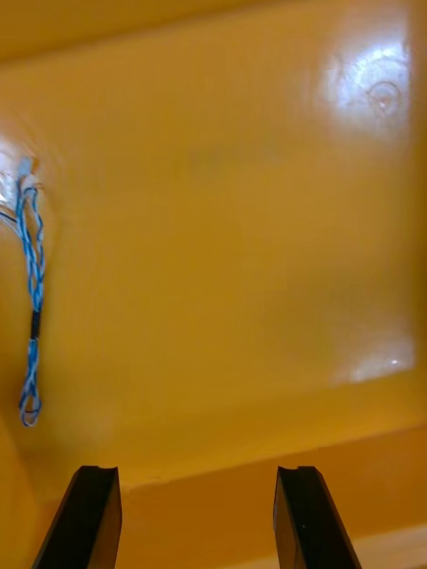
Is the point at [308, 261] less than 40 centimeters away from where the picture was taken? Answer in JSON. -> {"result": true}
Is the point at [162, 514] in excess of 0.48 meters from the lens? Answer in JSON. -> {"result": false}
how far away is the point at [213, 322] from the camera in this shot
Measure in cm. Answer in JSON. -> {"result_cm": 23.5}
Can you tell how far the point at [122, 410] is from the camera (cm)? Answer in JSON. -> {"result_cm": 24.7}
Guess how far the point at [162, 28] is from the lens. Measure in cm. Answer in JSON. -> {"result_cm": 18.7}
